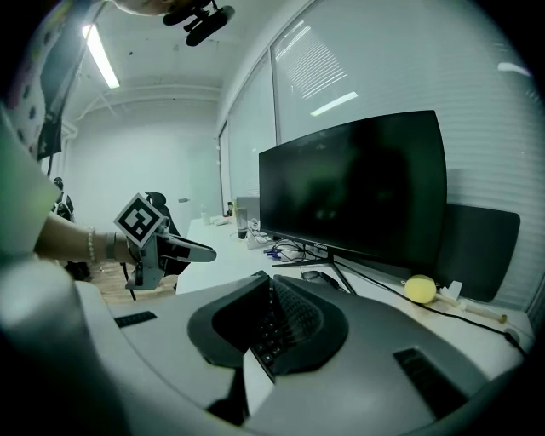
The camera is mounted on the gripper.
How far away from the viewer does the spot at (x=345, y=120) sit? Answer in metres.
0.402 m
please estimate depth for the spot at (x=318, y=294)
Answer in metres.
0.070 m
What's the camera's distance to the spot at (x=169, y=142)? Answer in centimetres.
209.8 cm
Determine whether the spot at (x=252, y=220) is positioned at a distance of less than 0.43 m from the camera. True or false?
false
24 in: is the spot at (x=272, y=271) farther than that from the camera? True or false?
false
